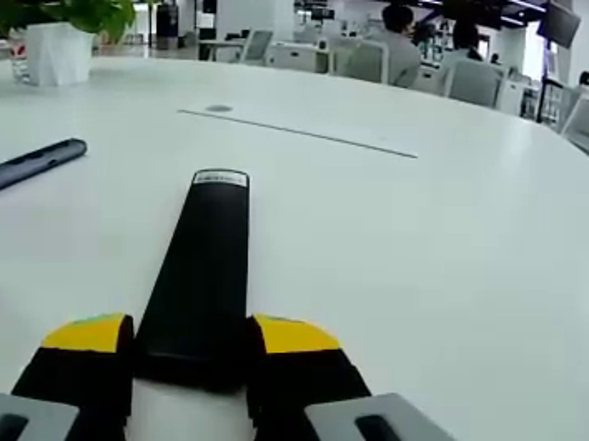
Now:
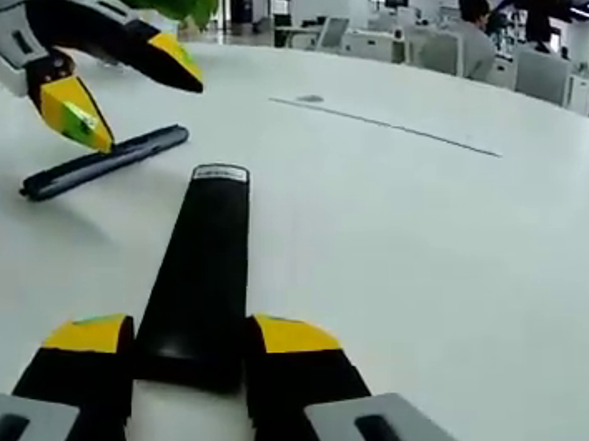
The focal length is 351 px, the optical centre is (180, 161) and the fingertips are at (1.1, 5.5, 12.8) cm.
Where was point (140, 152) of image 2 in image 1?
[37, 166]
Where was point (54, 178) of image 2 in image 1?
out of view
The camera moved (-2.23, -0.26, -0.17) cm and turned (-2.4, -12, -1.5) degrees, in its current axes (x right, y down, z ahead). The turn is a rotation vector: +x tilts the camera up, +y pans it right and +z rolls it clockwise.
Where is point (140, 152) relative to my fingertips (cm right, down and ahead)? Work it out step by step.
Same point in image 1: (37, 166)
Lens distortion: too large to triangulate
Estimated depth: about 27.6 cm
Right of the camera = (x - centre x) * depth / focal length = (140 - 180) * 27.6 / 351 = -3.1 cm
Down from the camera = (y - centre y) * depth / focal length = (152 - 161) * 27.6 / 351 = -0.7 cm
From the fingertips = (right, down, depth) - fingertips = (-3.1, -0.7, 27.6) - (1.1, 5.5, 12.8) = (-4.2, -6.2, 14.8) cm
Between the fingers? no
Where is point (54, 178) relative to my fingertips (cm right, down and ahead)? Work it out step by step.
Same point in image 1: out of view, so can't triangulate
Estimated depth: about 23.0 cm
Right of the camera: about -8.7 cm
Down from the camera: about 1.2 cm
From the fingertips = (right, down, depth) - fingertips = (-8.7, 1.2, 23.0) - (1.1, 5.5, 12.8) = (-9.8, -4.3, 10.2) cm
Between the fingers? no
